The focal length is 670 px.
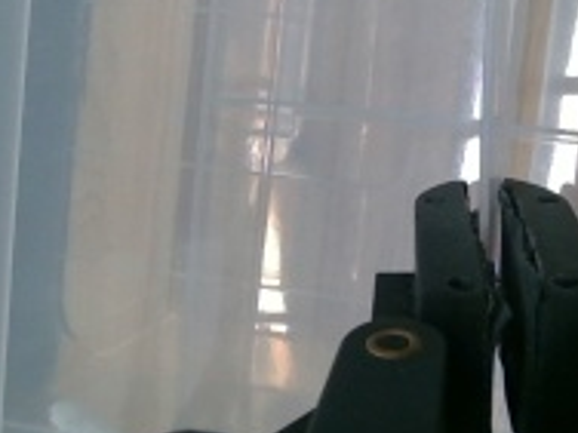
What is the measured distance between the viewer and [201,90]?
33.4 cm

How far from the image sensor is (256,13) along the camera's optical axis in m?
0.314

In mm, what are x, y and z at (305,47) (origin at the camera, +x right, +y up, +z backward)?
(8, 76, -303)

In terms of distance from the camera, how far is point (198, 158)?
1.105 ft

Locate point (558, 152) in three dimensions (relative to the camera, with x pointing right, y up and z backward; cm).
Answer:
(11.0, 2.7, -26.0)

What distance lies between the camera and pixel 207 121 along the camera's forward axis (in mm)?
333

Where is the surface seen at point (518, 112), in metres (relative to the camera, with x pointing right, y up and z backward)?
(0.095, 0.044, -0.266)

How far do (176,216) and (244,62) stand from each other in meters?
0.083

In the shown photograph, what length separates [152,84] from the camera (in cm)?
34.9

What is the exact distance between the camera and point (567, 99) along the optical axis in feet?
0.841

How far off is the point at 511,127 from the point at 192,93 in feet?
0.512

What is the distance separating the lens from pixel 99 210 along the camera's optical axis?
1.208 ft

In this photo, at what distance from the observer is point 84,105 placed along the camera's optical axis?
1.212ft

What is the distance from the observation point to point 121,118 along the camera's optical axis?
0.360m
